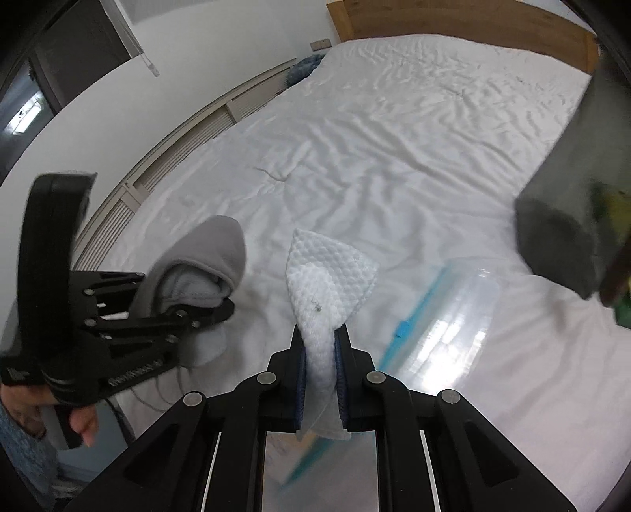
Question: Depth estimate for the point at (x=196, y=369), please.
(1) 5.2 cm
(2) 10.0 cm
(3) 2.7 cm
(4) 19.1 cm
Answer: 4

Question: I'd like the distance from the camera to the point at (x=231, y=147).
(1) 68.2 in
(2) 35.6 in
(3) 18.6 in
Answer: 3

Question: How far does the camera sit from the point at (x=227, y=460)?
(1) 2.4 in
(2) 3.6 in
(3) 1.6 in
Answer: 3

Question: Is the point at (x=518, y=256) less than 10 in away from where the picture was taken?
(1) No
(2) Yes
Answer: 2

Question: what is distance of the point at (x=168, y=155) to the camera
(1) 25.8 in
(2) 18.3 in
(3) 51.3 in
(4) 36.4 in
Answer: 4

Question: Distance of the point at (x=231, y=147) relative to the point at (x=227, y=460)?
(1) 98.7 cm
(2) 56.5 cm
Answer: 2

